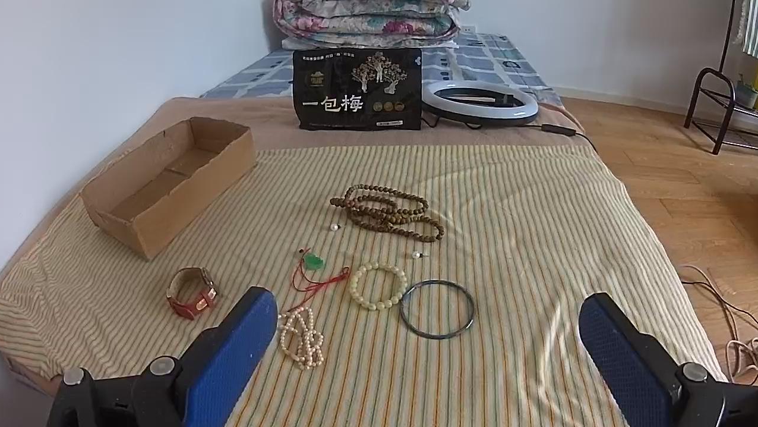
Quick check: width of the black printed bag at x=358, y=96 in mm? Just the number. 148
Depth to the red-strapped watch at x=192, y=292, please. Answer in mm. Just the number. 321
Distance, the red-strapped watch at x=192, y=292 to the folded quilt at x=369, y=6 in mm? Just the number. 1206
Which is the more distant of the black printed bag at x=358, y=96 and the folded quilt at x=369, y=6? folded quilt
